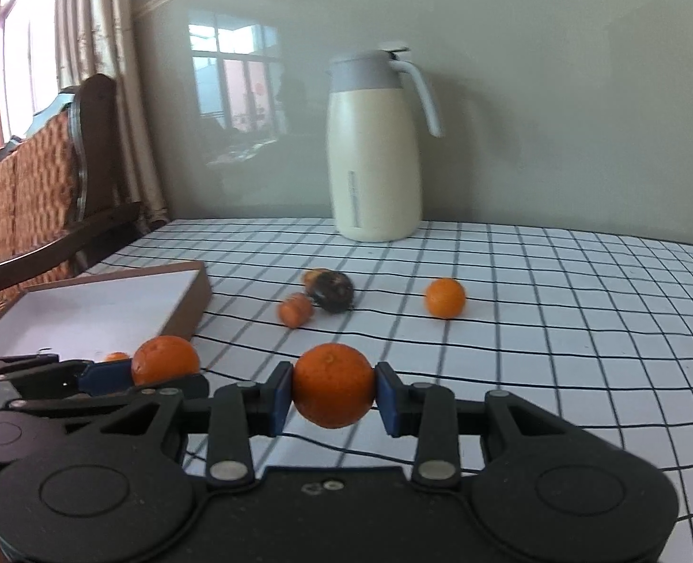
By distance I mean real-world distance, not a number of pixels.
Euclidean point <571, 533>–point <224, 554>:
5 cm.
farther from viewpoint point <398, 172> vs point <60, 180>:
Point <60, 180>.
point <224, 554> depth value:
4 cm.
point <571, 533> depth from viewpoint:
4 cm.
